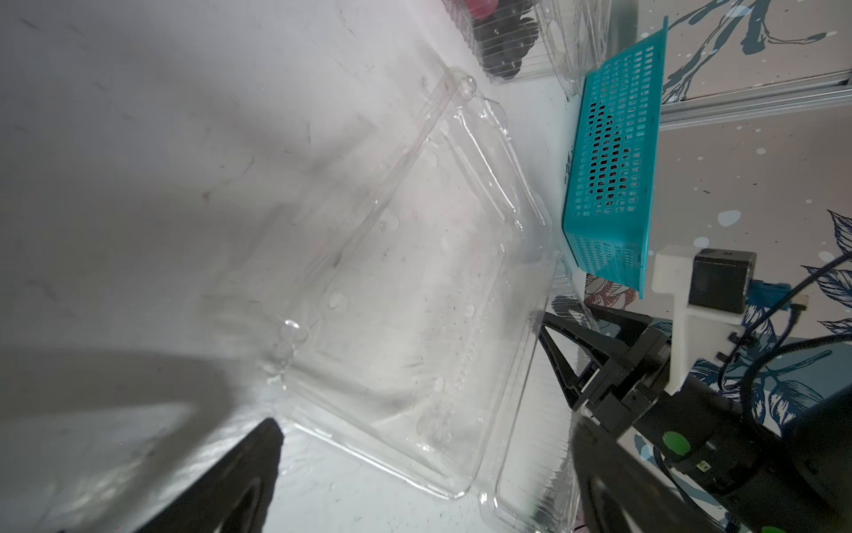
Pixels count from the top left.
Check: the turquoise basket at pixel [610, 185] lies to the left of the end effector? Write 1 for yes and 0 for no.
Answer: 0
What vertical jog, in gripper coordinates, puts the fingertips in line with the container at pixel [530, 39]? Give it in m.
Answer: Go 0.119 meters up.
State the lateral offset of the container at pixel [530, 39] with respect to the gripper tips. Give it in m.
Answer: It's 0.068 meters right.
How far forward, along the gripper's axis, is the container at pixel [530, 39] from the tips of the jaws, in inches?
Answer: 6.5 inches forward.
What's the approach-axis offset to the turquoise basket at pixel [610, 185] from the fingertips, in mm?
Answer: 346 millimeters more.
